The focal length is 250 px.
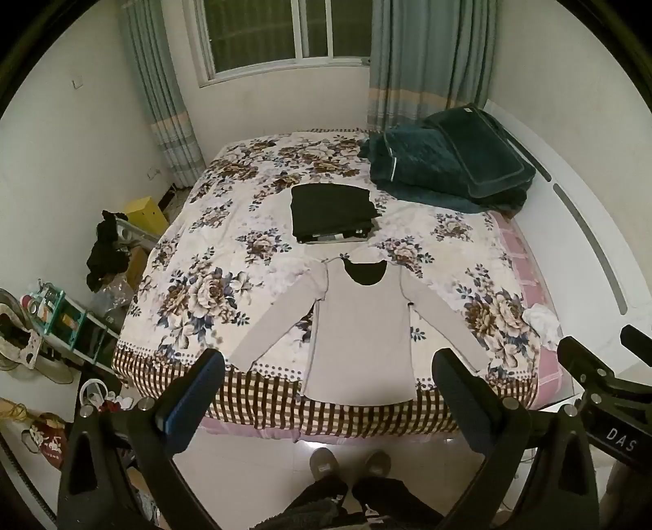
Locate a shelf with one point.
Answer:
(61, 318)

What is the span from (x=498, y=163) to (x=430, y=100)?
34.62 inches

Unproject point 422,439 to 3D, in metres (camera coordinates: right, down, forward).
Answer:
(0.299, 0.521, 0.624)

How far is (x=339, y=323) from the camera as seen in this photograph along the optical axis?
76.8 centimetres

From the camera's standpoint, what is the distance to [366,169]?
124.0 cm

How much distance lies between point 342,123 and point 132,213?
5.768ft

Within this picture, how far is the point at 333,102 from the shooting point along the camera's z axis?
1.544 m

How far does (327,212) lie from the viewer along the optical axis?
90.5 centimetres

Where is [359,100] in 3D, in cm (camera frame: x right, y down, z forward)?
(23.5, -129.6, 151.2)

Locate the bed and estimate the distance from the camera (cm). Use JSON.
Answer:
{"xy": [192, 261], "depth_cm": 93.3}

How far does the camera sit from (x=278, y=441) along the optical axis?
92.9 cm

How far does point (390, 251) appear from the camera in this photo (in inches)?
37.05

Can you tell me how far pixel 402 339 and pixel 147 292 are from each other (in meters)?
1.027

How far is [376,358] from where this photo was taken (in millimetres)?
691

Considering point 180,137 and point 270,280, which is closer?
point 270,280

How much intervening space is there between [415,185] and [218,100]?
5.526 feet

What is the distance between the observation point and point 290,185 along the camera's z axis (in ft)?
3.880

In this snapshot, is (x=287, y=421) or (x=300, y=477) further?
(x=300, y=477)

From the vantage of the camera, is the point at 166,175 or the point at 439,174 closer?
the point at 439,174
